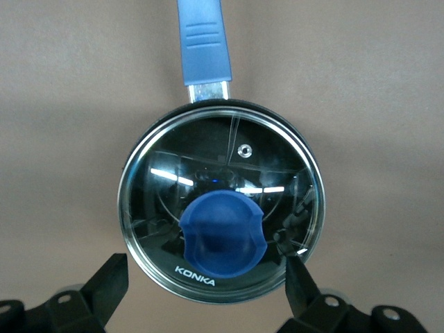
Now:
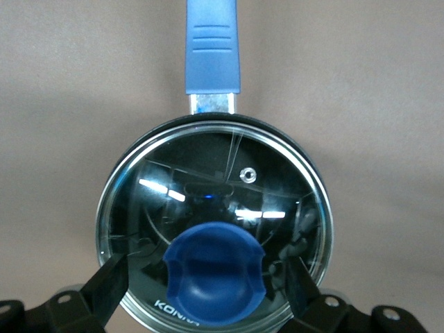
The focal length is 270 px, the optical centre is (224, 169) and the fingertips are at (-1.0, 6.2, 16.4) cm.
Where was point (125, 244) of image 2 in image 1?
[145, 227]
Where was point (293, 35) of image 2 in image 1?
[276, 22]
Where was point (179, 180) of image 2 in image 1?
[186, 165]
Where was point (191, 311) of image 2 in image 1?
[207, 267]
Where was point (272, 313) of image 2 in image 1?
[278, 272]
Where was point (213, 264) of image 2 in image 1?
[220, 227]
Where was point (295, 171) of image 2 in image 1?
[289, 147]
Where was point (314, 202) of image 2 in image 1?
[308, 176]
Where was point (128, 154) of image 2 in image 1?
[139, 143]
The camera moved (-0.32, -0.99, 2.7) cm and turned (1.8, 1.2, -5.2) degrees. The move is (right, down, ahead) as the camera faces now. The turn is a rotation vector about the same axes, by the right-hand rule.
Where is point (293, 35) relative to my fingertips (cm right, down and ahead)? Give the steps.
Same point in image 1: (276, 22)
Lens distortion: small, but the parallax is too slight for a reliable depth
Depth by eye ≈ 24.1 cm
Right of the camera = (x - centre x) · depth / focal length = (293 - 224) · 24.1 / 270 = 6.2 cm
Down from the camera = (y - centre y) · depth / focal length = (35 - 169) · 24.1 / 270 = -12.0 cm
Offset = (right, down, depth) - fingertips = (6.2, -12.0, 24.1) - (-1.0, 6.2, 16.4) = (7.2, -18.2, 7.7) cm
Between the fingers? no
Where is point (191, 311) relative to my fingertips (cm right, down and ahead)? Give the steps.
Same point in image 1: (207, 267)
Lens distortion: small
Corrected for the turn = (207, 267) rotated by (-1.8, -1.2, 5.2) degrees = (192, 275)
Disparity in y = 275 - 311 = -36 px
Pixels from centre = 275 - 169 = 106 px
Depth = (focal length · move down - pixels from centre · move ahead) / disparity = (270 · (-0.99) - 106 · 2.7) / (-36) = (-267.3 - 286.2) / (-36) = -553.5 / (-36) = 15.4 cm
Right of the camera = (x - centre x) · depth / focal length = (191 - 224) · 15.4 / 270 = -1.9 cm
Down from the camera = (y - centre y) · depth / focal length = (311 - 169) · 15.4 / 270 = 8.1 cm
Offset = (right, down, depth) - fingertips = (-1.9, 8.1, 15.4) - (-1.0, 6.2, 16.4) = (-0.9, 1.9, -1.0) cm
Between the fingers? no
